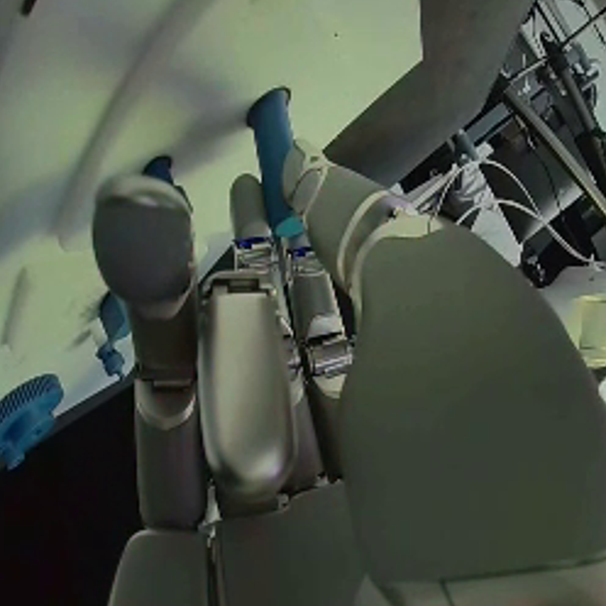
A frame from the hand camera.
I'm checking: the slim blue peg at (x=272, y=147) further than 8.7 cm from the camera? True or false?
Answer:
True.
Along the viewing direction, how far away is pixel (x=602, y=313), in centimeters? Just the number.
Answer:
31.6
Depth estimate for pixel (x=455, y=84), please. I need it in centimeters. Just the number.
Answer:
29.4
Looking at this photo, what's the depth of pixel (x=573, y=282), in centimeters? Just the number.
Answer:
34.5
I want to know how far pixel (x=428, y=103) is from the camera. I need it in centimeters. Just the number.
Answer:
30.1
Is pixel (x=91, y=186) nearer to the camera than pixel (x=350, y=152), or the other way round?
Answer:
pixel (x=91, y=186)
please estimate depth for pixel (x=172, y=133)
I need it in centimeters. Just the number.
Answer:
11.0
